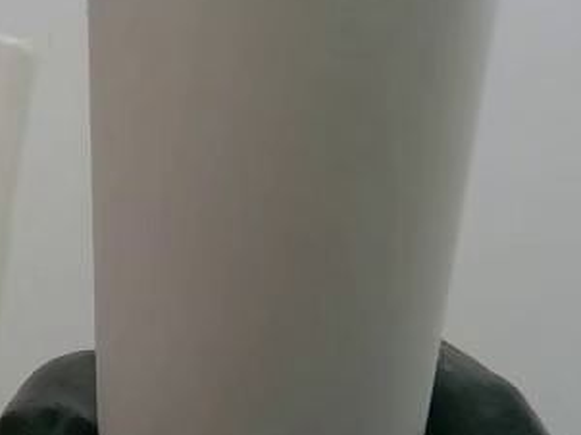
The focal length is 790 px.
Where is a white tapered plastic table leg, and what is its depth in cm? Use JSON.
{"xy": [293, 12], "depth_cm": 5.5}
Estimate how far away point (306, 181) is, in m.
0.058
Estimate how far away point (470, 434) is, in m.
0.068
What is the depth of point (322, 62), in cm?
5.6
